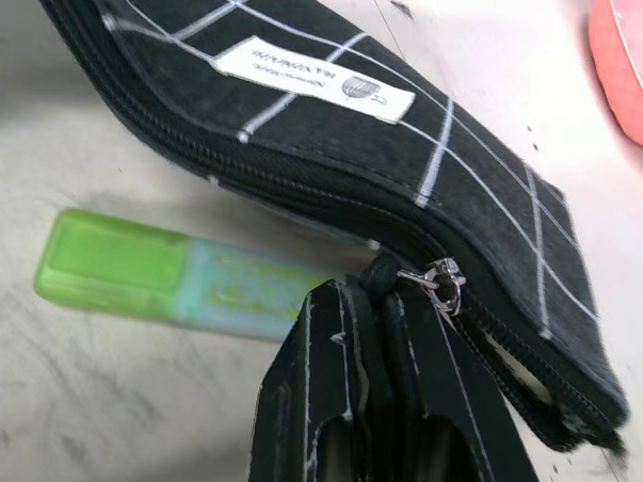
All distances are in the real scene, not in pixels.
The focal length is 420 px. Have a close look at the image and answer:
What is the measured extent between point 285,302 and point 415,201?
2.17 inches

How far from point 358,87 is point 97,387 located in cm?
10.6

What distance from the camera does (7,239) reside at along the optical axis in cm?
11.2

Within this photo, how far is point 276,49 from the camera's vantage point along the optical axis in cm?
11.7

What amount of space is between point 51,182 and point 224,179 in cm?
6.7

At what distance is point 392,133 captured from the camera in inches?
4.08

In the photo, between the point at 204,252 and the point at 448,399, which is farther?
the point at 204,252

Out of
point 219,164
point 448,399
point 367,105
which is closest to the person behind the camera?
point 448,399

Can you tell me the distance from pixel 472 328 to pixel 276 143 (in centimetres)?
5.9

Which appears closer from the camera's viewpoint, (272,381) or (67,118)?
(272,381)

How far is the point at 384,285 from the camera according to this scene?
0.090 m

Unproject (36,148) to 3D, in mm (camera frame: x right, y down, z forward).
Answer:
(-85, -28, 123)

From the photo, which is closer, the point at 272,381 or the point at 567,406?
the point at 272,381

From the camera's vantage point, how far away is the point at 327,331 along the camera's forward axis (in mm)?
71

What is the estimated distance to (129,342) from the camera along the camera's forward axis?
0.115 metres

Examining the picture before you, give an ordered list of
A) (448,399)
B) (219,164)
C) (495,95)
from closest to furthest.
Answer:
(448,399)
(219,164)
(495,95)

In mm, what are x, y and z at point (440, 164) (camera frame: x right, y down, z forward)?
(31, -19, 107)

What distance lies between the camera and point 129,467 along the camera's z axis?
0.105 m

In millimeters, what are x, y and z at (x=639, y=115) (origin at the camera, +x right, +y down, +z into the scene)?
(182, -72, 239)

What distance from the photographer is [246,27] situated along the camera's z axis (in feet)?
0.359

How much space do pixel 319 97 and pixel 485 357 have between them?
76mm

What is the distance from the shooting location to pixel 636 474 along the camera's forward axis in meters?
0.170
